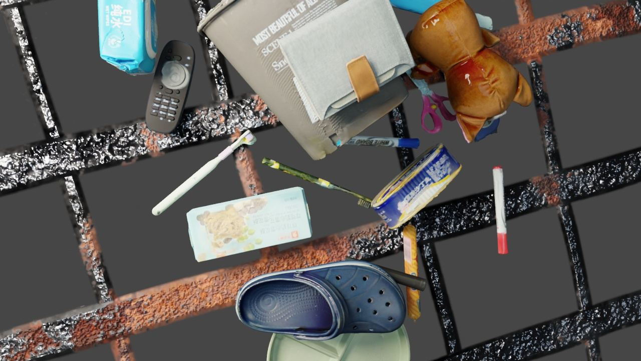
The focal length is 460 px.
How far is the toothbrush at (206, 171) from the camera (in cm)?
68.7
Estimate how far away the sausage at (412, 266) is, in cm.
74.1
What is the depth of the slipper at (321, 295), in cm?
66.3
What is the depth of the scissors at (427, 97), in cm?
73.1
